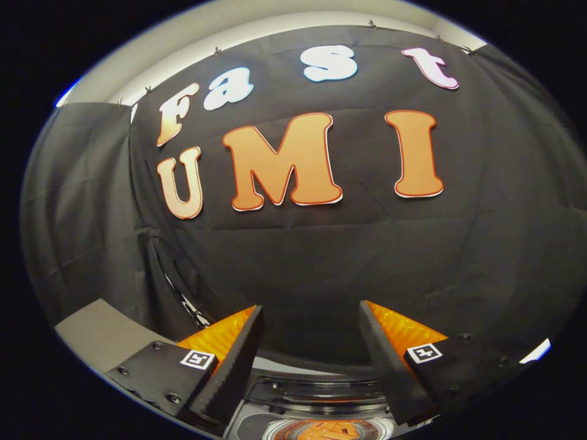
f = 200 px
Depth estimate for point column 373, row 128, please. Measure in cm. 52.0
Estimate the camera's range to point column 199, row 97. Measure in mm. 653
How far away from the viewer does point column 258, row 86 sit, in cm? 58.6
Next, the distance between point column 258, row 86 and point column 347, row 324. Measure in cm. 113.8
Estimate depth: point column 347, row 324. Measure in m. 0.662
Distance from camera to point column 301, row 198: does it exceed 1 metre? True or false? false
